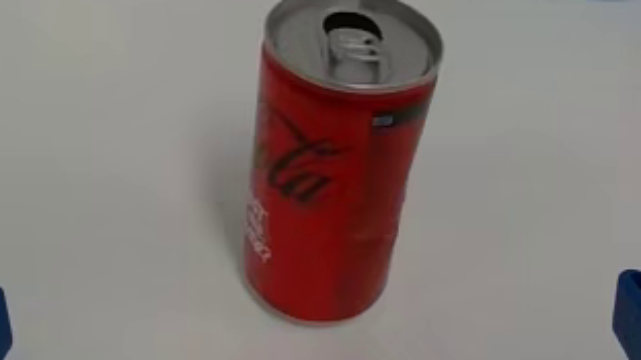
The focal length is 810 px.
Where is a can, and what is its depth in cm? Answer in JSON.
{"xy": [342, 103], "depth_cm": 22.0}
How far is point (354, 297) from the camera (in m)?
0.262
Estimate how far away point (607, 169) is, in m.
0.348
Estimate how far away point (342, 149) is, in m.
0.227
